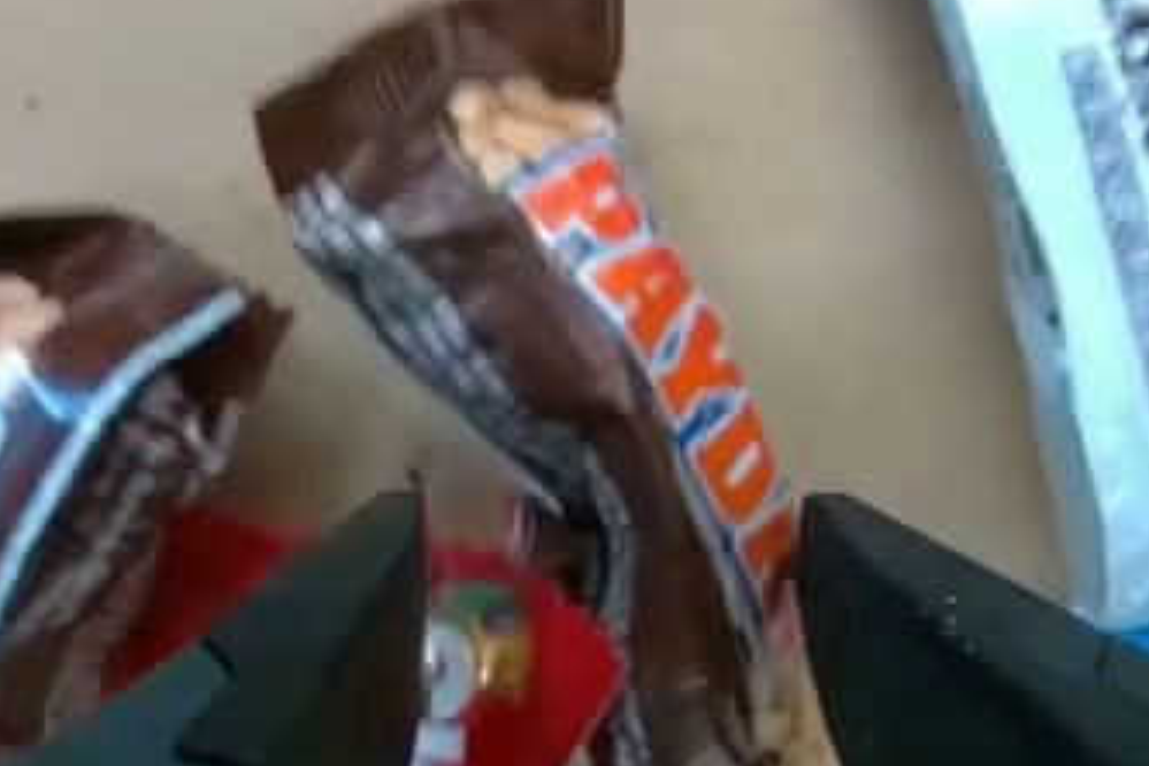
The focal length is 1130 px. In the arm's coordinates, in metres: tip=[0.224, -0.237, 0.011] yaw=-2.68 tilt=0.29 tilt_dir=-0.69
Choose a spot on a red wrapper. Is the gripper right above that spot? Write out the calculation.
Red wrapper: pixel (522, 660)
Spot straight below the gripper: (643, 554)
Offset right in the image ≈ -0.011 m
Offset up in the image ≈ -0.008 m
Image right, in the arm's axes = (cos(yaw), sin(yaw)) = (cos(-2.68), sin(-2.68)) = (-0.895, -0.445)
Image up, in the arm's axes = (-sin(yaw), cos(yaw)) = (0.445, -0.895)
Move = offset right × image right + offset up × image up = -0.011 × (-0.895, -0.445) + (-0.008) × (0.445, -0.895) = (0.006, 0.012) m
Goal = tip + move = (0.224, -0.237) + (0.006, 0.012) = (0.230, -0.225) m
Distance to move = √(0.006² + 0.012²) = 0.013 m
Lined up (within 0.02 m)? 0.013 < 0.02, so yes
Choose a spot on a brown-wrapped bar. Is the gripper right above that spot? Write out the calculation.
Brown-wrapped bar: pixel (46, 429)
Spot straight below the gripper: (643, 554)
Offset right in the image ≈ -0.051 m
Offset up in the image ≈ 0.014 m
Image right, in the arm's axes = (cos(yaw), sin(yaw)) = (cos(-2.68), sin(-2.68)) = (-0.895, -0.445)
Image up, in the arm's axes = (-sin(yaw), cos(yaw)) = (0.445, -0.895)
Move = offset right × image right + offset up × image up = -0.051 × (-0.895, -0.445) + 0.014 × (0.445, -0.895) = (0.052, 0.010) m
Goal = tip + move = (0.224, -0.237) + (0.052, 0.010) = (0.276, -0.227) m
Distance to move = √(0.052² + 0.010²) = 0.053 m
Lined up (within 0.02 m)? 0.053 ≥ 0.02, so no
